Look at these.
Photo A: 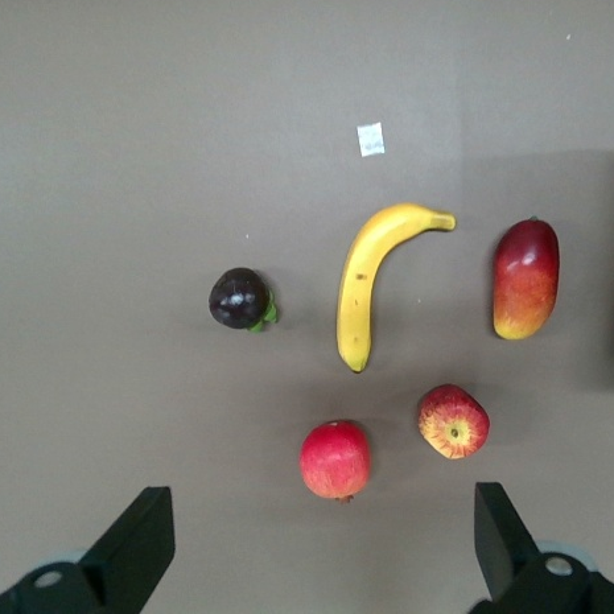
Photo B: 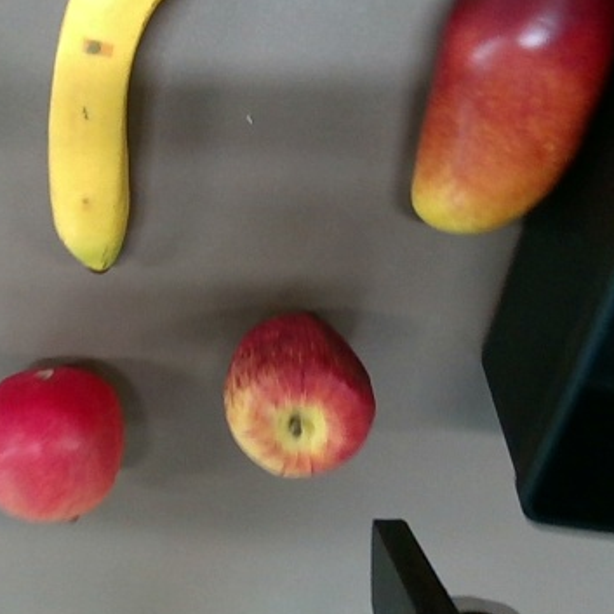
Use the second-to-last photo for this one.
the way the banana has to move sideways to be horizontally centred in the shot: left.
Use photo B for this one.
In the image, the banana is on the left.
